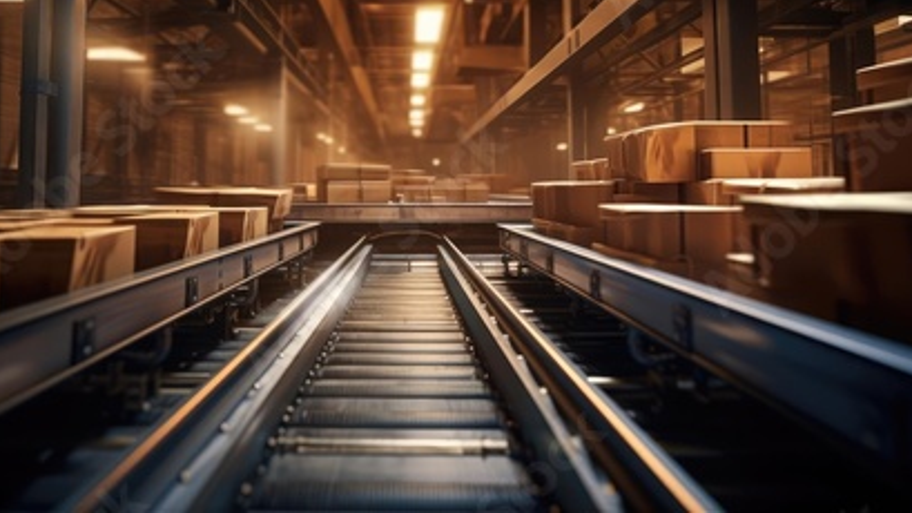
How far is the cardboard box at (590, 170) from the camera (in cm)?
447.7
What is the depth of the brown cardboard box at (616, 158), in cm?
366.2
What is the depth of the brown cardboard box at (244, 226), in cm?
364.8
